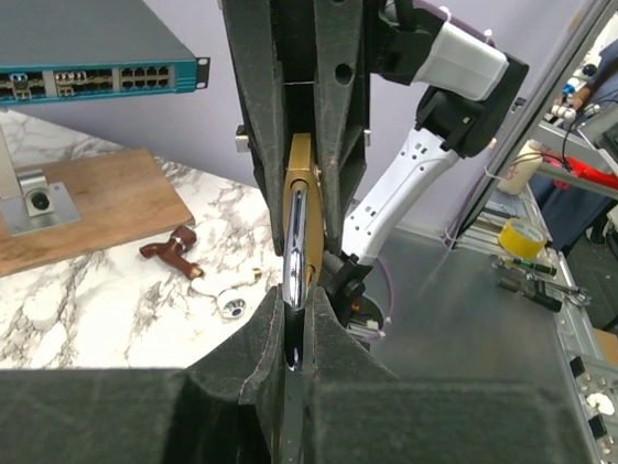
* **pixel (586,284) observed depth:** 92 in.
* **pixel (241,250) observed depth:** 30 in.
* **d_depth(pixel (224,260), pixel (318,130)):** 21 in.
* **pixel (239,132) range from camera:** 10 in.
* **pixel (599,136) depth estimate:** 22 in.
* **est. distance pixel (117,69) to pixel (224,260):** 14 in.
* **pixel (117,69) distance from lens:** 19 in.
